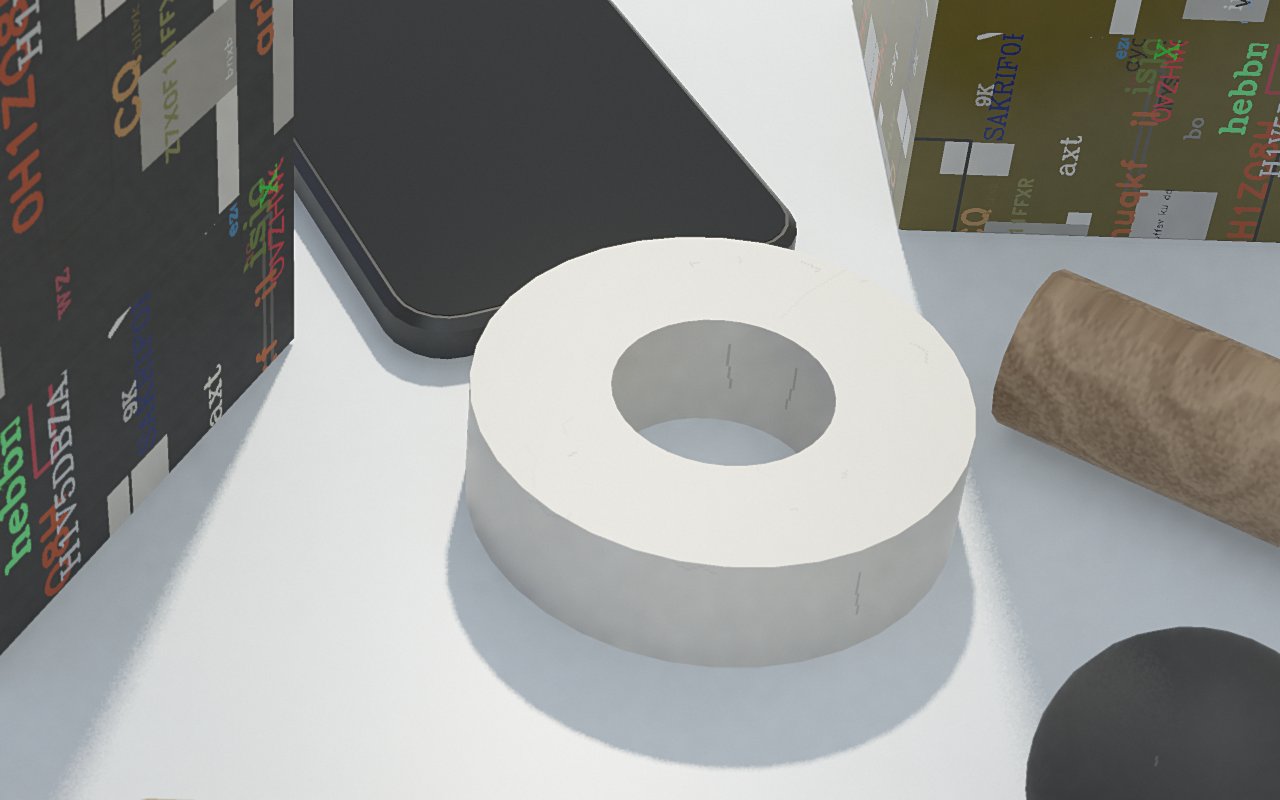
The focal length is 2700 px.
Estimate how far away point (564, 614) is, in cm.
37.0
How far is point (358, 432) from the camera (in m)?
0.397
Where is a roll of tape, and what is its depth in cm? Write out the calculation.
Position in the image: (699, 527)
Opposite edges: (468, 421), (964, 483)
Apparent span = sqrt((964 - 468)**2 + (483 - 421)**2) = 500 px
Real span ~ 6.9 cm
Distance = focal length * real span / apparent span = 2700 * 6.9 / 500 = 37.3 cm
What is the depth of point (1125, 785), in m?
0.313
